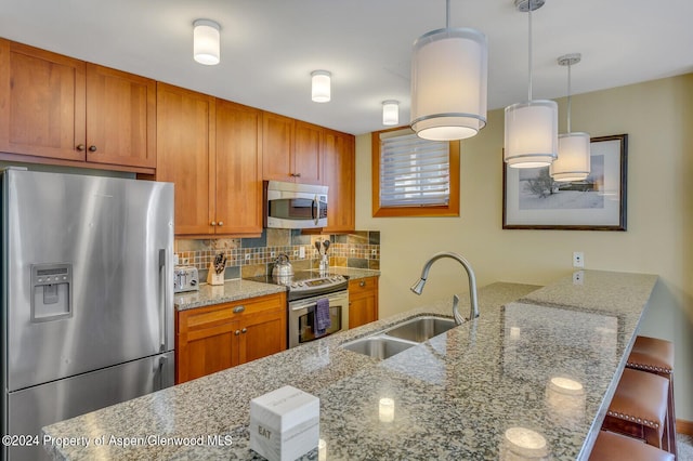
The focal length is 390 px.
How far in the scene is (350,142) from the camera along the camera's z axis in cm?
409

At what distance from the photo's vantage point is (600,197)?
8.84 feet

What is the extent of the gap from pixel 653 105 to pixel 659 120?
0.11 metres

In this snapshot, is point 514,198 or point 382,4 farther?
point 514,198

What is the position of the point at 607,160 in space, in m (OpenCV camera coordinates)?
(1.79, -0.48, 2.67)

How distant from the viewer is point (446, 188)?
350 cm

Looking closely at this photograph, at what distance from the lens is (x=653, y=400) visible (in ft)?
4.99

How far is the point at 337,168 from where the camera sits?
3.93m

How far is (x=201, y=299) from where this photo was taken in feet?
8.03

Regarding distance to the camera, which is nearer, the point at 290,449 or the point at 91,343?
the point at 290,449

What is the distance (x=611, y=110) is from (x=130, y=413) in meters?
3.18

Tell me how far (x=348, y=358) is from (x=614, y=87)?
103 inches

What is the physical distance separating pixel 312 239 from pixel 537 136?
9.39ft

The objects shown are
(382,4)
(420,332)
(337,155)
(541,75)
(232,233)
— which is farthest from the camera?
(337,155)

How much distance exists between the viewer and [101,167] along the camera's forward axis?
2.33 metres

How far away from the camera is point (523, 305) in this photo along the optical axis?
65.1 inches

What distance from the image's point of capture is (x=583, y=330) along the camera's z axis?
1265 mm

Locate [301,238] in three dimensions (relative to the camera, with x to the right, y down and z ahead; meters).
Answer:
(-0.46, 0.08, 3.99)

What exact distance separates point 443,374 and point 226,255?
270cm

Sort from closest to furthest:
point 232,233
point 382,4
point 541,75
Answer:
point 382,4 → point 541,75 → point 232,233

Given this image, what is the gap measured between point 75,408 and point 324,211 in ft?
7.61

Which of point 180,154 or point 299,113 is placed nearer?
point 180,154

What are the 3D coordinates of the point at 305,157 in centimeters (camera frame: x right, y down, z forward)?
(-37, -67, 358)
